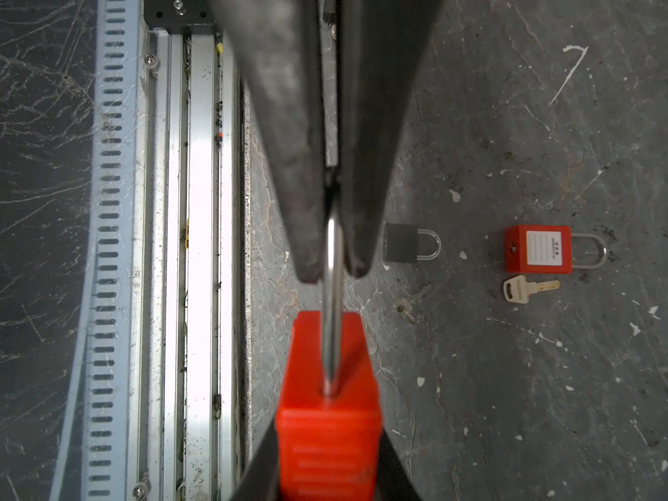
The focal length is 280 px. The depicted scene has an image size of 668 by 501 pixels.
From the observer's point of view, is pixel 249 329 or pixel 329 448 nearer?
pixel 329 448

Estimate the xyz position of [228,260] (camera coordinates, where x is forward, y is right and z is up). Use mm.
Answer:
(251, -95, -9)

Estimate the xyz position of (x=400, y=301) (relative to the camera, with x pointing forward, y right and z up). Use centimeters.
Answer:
(25.5, 5.9, -4.3)

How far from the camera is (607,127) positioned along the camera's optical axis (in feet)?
0.918

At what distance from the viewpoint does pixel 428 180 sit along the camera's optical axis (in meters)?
0.266

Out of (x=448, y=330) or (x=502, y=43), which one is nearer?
(x=448, y=330)

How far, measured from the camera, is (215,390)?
245mm

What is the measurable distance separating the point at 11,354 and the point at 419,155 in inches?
15.53

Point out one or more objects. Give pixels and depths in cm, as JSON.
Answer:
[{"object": "silver key", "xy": [527, 288], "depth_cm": 26.1}, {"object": "red padlock", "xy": [327, 417], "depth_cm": 5.9}, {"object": "small key", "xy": [408, 302], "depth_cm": 25.5}, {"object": "slotted metal rail", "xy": [198, 259], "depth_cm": 24.9}, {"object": "black padlock", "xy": [401, 243], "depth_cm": 25.0}]

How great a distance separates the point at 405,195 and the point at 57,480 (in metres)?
0.375

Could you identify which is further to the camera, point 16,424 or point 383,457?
point 16,424

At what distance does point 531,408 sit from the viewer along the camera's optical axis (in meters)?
0.255

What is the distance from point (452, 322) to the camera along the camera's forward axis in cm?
25.7

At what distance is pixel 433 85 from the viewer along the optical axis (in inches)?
10.78

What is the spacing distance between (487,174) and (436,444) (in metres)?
0.233

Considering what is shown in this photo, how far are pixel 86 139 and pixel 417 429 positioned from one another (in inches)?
15.06

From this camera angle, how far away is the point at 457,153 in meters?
0.270

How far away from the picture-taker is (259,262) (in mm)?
252
